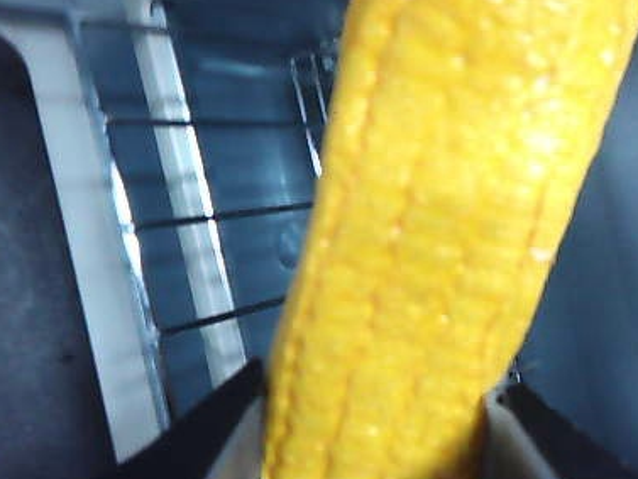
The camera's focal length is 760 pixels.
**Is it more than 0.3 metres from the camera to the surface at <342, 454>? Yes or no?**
No

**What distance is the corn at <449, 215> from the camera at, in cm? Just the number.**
9.9

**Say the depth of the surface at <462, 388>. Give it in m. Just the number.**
0.108

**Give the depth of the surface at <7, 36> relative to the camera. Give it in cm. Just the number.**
23.9

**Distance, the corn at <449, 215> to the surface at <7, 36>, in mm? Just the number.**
188

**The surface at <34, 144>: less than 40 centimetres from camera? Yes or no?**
Yes

